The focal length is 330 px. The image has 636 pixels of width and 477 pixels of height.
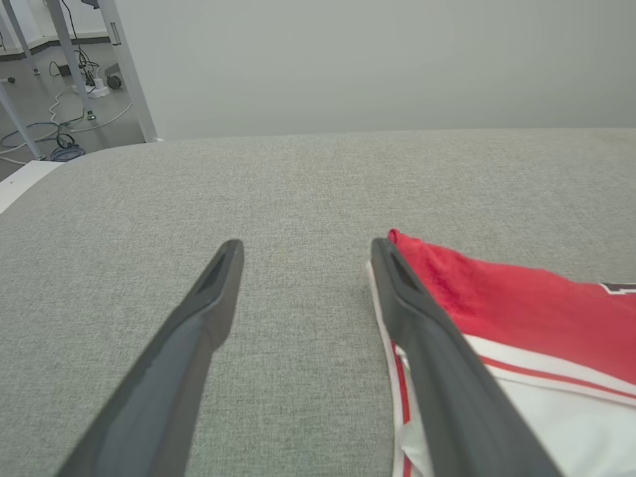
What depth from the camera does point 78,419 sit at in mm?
159

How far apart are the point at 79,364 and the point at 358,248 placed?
0.639ft

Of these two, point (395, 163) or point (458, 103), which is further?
point (458, 103)

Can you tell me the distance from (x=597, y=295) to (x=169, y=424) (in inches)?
10.04

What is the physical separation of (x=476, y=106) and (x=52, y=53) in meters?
2.798

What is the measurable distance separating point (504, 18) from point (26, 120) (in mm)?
1890

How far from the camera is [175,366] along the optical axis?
64 mm

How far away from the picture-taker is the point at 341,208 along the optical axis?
0.915 ft

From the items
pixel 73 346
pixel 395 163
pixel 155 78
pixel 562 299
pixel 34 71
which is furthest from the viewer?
pixel 34 71

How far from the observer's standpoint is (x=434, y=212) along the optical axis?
275mm

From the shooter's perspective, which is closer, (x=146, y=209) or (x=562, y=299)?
(x=562, y=299)

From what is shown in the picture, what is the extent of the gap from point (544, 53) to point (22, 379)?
0.815 meters

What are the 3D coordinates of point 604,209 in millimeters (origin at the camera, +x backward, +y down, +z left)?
(-281, -24, -241)

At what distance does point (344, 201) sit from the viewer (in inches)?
11.26

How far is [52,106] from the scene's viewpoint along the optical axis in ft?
4.836

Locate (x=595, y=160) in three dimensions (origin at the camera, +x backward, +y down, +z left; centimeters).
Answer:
(-34.8, -8.2, -29.1)

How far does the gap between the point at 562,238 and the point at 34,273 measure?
1.329 feet

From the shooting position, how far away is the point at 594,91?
62.8cm

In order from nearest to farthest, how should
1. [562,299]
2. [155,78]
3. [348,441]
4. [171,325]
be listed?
1. [171,325]
2. [348,441]
3. [562,299]
4. [155,78]

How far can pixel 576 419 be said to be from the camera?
0.171 meters

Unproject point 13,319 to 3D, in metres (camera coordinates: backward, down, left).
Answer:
(-0.201, 0.056, 0.208)

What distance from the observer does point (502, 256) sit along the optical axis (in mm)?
240

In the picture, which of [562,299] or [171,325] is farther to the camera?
[562,299]
